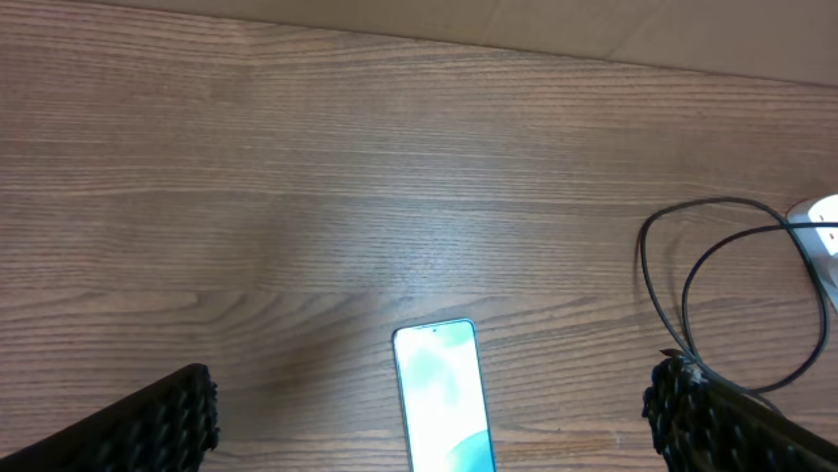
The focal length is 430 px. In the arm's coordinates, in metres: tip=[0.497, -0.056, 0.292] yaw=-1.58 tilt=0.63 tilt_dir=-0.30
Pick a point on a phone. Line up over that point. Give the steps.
Phone: at (437, 365)
Where the gripper would land: (350, 319)
Error right in the image ≈ 0.078 m
Error up in the image ≈ -0.039 m
Image right, in the arm's axes = (cos(yaw), sin(yaw)) = (cos(-1.58), sin(-1.58)) = (-0.009, -1.000)
Image up, in the arm's axes = (-sin(yaw), cos(yaw)) = (1.000, -0.009)
Move = error right · image right + error up · image up = 0.078 · (-0.009, -1.000) + (-0.039) · (1.000, -0.009) = (-0.040, -0.078) m
New position = tip + move = (0.497, -0.056) + (-0.040, -0.078) = (0.457, -0.134) m
Length of the move = √((-0.040)² + (-0.078)²) = 0.088 m
Already lined up (within 0.02 m)? 0.088 ≥ 0.02, so no
